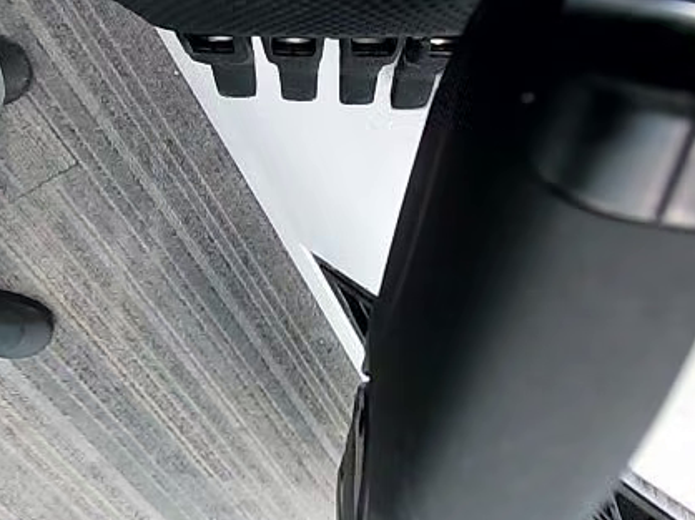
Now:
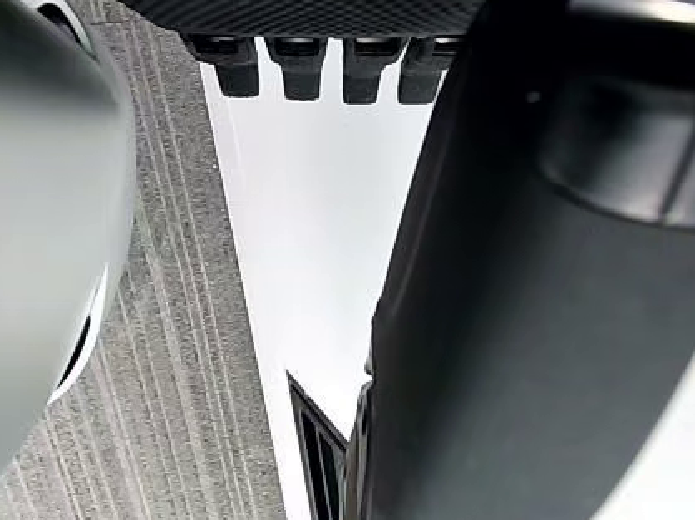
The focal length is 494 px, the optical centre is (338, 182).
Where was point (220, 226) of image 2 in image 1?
[205, 134]
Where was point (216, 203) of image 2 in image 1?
[193, 111]
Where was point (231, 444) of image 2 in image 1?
[290, 333]
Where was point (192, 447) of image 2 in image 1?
[253, 345]
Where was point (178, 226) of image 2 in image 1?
[162, 145]
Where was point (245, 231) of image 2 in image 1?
[228, 130]
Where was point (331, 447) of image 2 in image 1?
[370, 307]
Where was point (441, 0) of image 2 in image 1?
on the gripper
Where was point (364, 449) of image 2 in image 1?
on the gripper
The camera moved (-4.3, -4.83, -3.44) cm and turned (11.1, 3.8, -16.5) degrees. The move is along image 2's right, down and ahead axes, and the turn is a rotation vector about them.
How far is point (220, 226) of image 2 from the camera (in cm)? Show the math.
In image 1: (205, 134)
Lens distortion: small
With the camera's turn undone = (205, 134) rotated by (-11.1, -3.8, 16.5) degrees = (176, 188)
Shift in x = 176 - 220 = -44 px
Pixels from centre = 176 - 338 = -162 px
Depth = (focal length * move right - pixels from centre * move ahead) / shift = (494 * (-4.3) - (-162) * (-3.44)) / (-44) = (-2124.2 - 557.28) / (-44) = -2681.48 / (-44) = 60.9 cm
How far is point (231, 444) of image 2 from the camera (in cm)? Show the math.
In image 1: (290, 333)
Lens distortion: small
With the camera's turn undone = (290, 333) rotated by (-11.1, -3.8, 16.5) degrees = (192, 419)
Shift in x = 192 - 231 = -39 px
Pixels from centre = 192 - 338 = -146 px
Depth = (focal length * move right - pixels from centre * move ahead) / shift = (494 * (-4.3) - (-146) * (-3.44)) / (-39) = (-2124.2 - 502.24) / (-39) = -2626.44 / (-39) = 67.3 cm
